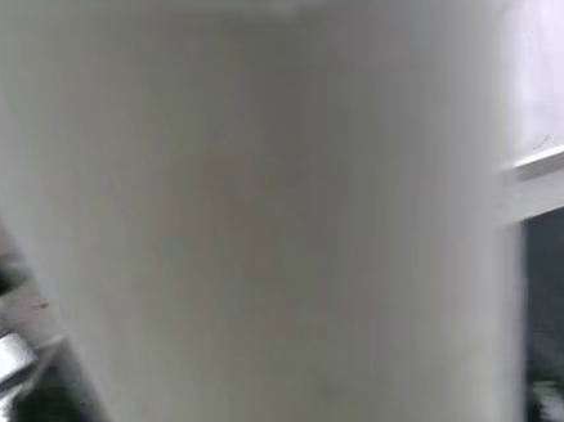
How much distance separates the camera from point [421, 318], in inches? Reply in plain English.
It's roughly 2.1 inches from the lens.
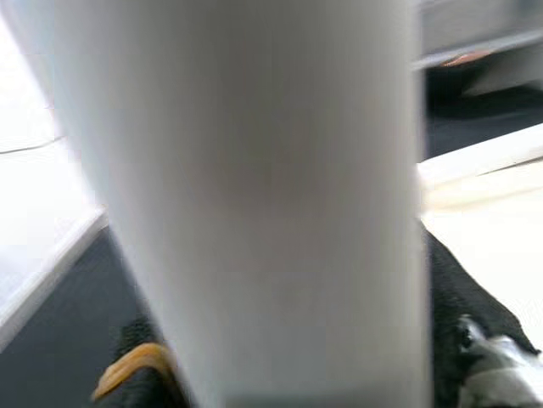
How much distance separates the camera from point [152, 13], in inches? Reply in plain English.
It's roughly 1.7 inches from the lens.
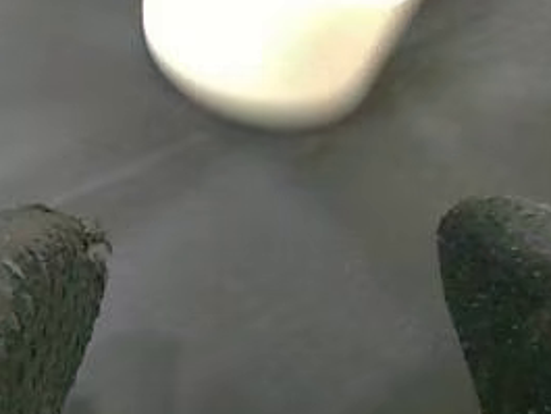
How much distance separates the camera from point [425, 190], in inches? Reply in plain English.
It's roughly 7.7 inches from the lens.
